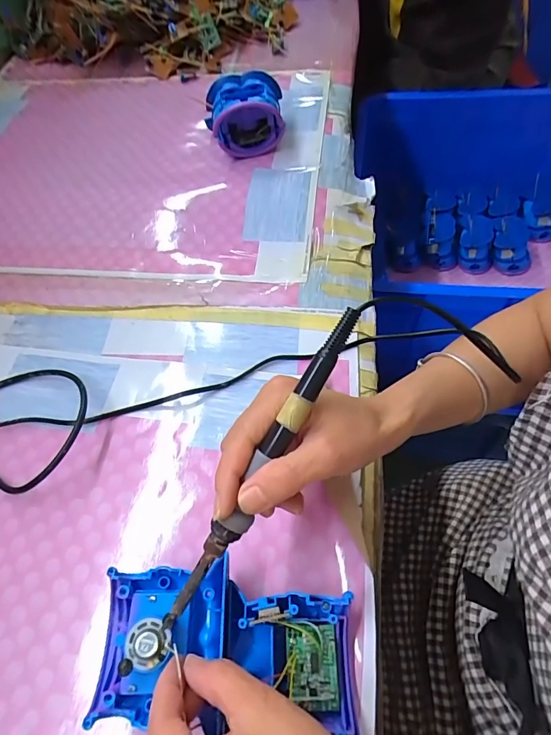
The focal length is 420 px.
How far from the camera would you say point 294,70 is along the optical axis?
2.030 ft

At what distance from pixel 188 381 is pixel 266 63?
0.539 m

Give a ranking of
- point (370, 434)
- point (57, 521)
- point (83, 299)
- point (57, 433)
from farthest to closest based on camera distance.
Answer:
1. point (83, 299)
2. point (57, 433)
3. point (57, 521)
4. point (370, 434)

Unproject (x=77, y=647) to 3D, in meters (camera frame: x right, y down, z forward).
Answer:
(-0.136, 0.192, 0.291)

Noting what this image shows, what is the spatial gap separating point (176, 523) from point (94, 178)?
429mm

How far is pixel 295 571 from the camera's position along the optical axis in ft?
0.984

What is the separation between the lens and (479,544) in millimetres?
410

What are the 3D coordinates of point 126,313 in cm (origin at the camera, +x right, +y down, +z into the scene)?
(-15.3, -5.6, 43.4)

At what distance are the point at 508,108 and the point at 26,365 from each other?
89.3 cm

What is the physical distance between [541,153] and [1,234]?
0.934 meters

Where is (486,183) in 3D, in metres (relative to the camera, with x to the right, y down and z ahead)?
(0.434, -0.379, 0.871)

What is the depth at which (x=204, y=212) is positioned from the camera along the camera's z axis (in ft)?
1.549

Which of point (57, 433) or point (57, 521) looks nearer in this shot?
point (57, 521)

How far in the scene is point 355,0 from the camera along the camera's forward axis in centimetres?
69.2

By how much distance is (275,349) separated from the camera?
0.391 m

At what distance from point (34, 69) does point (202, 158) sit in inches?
17.14

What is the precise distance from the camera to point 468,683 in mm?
348

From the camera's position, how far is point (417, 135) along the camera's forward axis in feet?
2.696

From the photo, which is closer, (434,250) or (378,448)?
(378,448)

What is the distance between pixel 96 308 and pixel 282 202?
231 millimetres

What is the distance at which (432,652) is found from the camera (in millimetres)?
399

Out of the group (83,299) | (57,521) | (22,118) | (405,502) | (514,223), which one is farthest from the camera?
(514,223)

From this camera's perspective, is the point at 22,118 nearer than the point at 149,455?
No
